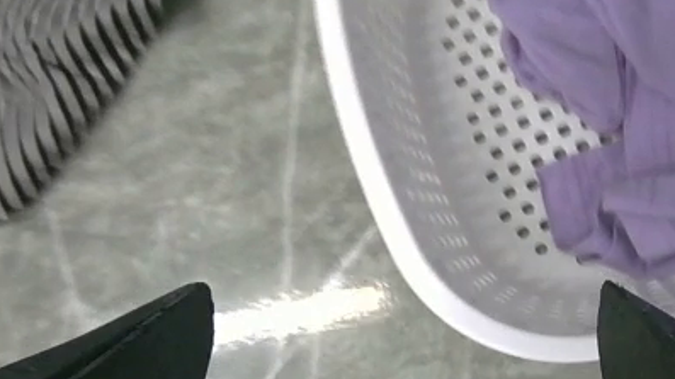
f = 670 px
**Question:** Hey, can you tell me whether the gripper is to the left of the black-and-white striped garment near (4, 68)?
A. Yes B. No
**Answer:** B

**Question:** Compared with the white perforated basket near (378, 119), is the gripper farther left?
A. No B. Yes
**Answer:** A

